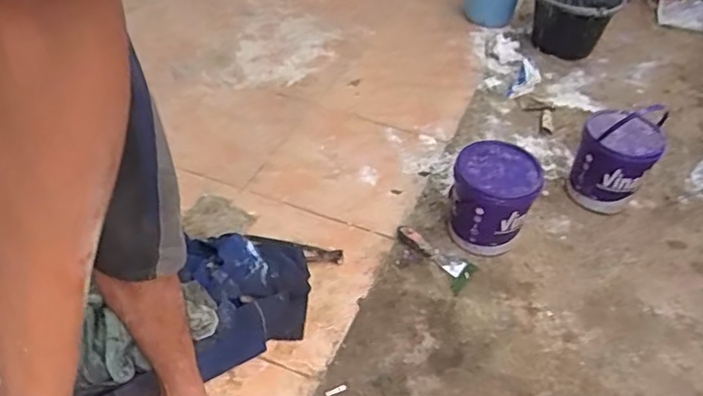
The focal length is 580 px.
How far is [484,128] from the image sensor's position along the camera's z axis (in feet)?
5.450

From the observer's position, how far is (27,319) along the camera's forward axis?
37.2 centimetres

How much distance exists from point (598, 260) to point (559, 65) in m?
0.926

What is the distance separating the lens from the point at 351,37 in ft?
6.810

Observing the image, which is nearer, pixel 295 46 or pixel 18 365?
pixel 18 365

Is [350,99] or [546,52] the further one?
[546,52]

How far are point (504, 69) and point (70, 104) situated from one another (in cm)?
173.6

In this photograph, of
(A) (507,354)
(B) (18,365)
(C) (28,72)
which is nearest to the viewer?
(C) (28,72)

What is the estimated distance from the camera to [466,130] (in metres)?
1.675

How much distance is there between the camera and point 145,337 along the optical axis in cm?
82.6

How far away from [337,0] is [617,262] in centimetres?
146.3

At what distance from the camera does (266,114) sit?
1.681 m

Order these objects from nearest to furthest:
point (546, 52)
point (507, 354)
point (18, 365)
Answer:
point (18, 365), point (507, 354), point (546, 52)

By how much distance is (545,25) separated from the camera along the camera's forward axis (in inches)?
77.28

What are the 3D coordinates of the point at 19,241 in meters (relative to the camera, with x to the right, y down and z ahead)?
(-0.199, 0.028, 0.360)

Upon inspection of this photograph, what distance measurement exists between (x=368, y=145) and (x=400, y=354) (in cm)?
67.4

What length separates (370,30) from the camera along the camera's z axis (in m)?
2.126

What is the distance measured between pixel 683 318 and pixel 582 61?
111.1 cm

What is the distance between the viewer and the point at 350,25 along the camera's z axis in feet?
7.041

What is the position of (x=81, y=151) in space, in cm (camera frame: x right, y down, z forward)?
(-15.7, -2.5, 35.5)

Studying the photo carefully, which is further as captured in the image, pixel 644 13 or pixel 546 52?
pixel 644 13

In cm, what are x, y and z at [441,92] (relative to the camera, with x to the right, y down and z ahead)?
(28.6, -32.2, 184.5)

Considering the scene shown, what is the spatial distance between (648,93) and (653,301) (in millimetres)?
944
